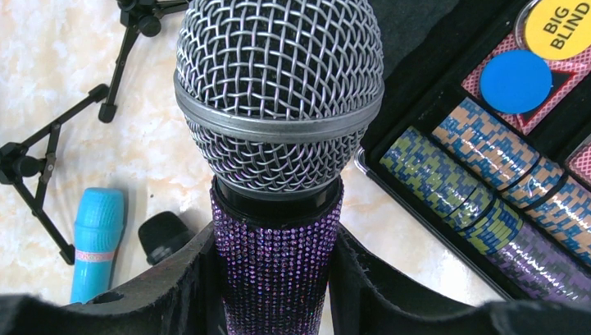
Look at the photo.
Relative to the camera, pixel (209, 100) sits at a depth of 7 centimeters.
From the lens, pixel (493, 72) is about 28 centimeters away.
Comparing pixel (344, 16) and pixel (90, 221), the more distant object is pixel (90, 221).
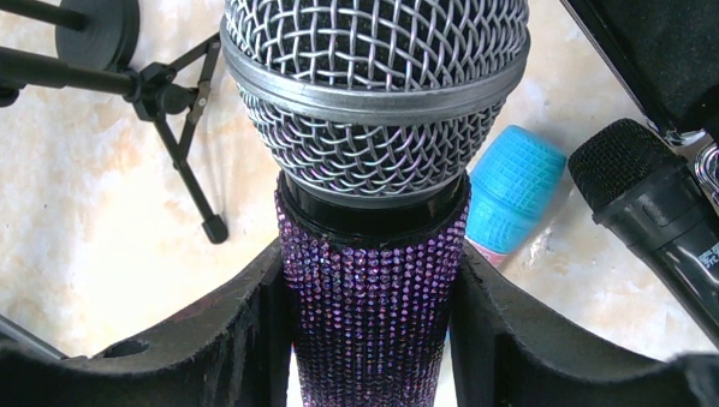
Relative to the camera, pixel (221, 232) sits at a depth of 41 centimeters.
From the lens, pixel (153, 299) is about 47 centimeters away.
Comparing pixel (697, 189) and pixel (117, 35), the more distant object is pixel (117, 35).
